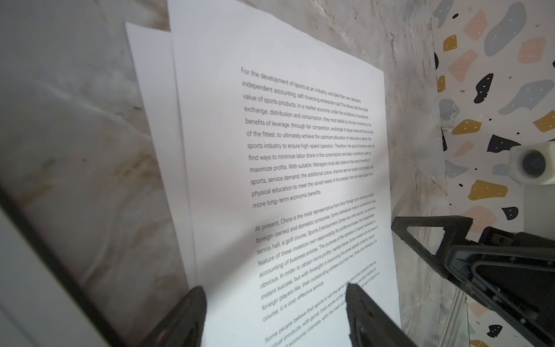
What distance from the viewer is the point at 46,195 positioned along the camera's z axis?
65mm

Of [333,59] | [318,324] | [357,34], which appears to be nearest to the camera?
[318,324]

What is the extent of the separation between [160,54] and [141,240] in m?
0.075

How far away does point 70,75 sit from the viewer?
0.071 meters

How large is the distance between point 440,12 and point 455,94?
135mm

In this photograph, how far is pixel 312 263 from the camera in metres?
0.144

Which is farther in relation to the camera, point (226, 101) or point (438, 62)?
point (438, 62)

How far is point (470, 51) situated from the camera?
1.172 feet

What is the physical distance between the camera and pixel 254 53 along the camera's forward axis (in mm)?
120

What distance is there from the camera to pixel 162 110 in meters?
0.088

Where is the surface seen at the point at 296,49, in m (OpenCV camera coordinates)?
(0.013, -0.079, 0.141)

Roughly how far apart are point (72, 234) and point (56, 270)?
1.1cm

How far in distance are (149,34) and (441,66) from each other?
487 millimetres

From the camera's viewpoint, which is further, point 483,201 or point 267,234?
point 483,201

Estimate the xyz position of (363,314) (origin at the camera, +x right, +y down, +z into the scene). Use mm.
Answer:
(31, 48, 71)

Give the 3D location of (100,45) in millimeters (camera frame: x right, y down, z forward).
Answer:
(-66, -45, 77)

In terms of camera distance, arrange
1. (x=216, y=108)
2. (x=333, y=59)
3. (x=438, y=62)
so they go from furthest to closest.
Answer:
(x=438, y=62) → (x=333, y=59) → (x=216, y=108)

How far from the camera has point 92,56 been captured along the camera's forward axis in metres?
0.075

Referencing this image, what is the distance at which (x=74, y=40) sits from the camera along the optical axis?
72 millimetres

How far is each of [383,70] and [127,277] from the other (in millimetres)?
268

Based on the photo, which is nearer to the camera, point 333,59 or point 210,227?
point 210,227

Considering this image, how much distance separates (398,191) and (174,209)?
24.2 centimetres

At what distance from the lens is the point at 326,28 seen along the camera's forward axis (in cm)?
16.3
